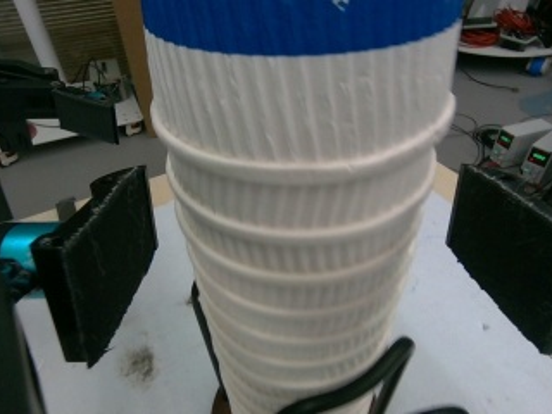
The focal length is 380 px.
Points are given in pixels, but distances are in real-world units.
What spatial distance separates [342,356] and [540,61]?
9.798 feet

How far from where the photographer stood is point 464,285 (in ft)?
1.063

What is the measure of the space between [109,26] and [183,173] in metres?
2.304

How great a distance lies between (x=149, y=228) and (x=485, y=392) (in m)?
0.264

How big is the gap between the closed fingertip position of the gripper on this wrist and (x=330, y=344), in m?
0.037

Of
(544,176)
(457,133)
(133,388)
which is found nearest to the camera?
(133,388)

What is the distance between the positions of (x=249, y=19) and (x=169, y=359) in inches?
10.71

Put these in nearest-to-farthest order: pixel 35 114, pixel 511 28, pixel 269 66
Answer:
pixel 269 66 < pixel 35 114 < pixel 511 28

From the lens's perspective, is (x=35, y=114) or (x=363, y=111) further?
(x=35, y=114)

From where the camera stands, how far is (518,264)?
0.079 m

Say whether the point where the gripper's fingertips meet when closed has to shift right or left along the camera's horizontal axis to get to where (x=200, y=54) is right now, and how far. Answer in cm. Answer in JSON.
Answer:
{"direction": "left", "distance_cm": 2.1}

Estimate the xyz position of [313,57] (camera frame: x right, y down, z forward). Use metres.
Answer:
(0.006, -0.025, 0.063)

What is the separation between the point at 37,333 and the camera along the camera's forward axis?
0.300 m

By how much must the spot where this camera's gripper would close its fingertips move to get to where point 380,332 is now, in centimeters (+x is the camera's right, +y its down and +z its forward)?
(2.7, 3.6, 1.4)

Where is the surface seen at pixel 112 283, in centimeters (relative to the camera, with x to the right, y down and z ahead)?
(-3.6, 1.7, 8.1)

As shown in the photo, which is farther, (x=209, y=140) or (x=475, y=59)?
(x=475, y=59)

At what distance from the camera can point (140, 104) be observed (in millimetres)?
1774

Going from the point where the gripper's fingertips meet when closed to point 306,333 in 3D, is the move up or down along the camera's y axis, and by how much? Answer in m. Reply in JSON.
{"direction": "down", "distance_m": 0.031}

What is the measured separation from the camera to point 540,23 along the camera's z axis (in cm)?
251.1

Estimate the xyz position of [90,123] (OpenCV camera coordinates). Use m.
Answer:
(-0.103, -0.046, 0.205)

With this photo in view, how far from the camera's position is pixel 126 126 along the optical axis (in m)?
1.849

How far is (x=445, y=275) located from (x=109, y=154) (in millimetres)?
1703

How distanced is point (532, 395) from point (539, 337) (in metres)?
0.237

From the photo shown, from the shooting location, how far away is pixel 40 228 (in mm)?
83

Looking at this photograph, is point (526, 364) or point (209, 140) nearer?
point (209, 140)

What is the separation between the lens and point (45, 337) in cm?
29.7

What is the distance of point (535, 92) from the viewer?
2213 mm
